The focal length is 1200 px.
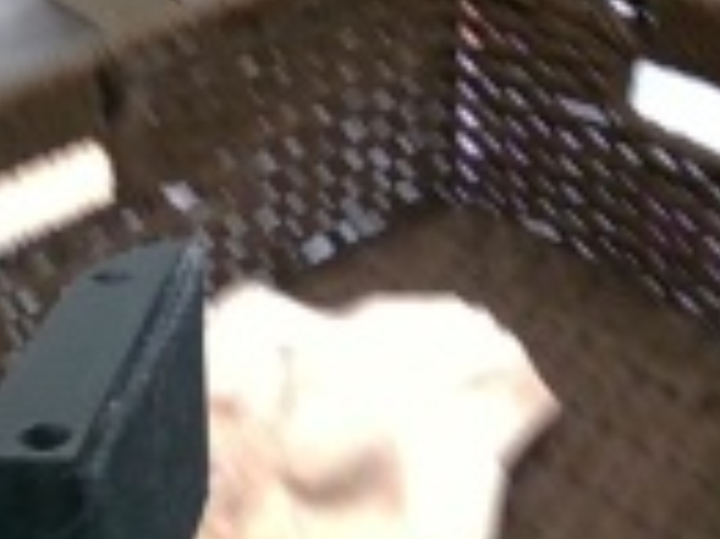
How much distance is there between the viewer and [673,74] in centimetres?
37.6

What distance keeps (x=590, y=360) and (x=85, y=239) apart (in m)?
0.17

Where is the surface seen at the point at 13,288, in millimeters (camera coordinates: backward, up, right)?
(-358, -6, -104)

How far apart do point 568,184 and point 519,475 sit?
0.12 metres

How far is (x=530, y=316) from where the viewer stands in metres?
0.42

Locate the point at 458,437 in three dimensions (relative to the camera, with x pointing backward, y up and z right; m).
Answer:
(-0.345, -0.048, 0.028)

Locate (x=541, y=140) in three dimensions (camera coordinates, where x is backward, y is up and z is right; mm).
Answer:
(-431, 47, 65)

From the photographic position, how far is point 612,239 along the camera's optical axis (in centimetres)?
42.3

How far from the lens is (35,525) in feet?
0.24

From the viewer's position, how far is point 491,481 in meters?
0.33

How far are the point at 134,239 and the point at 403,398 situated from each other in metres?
0.10

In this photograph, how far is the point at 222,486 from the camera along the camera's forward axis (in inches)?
12.31

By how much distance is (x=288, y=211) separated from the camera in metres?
0.42

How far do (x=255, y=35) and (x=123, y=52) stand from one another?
0.05m

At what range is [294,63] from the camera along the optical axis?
399 mm

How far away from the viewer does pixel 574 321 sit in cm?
41.3

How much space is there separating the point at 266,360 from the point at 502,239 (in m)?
0.14
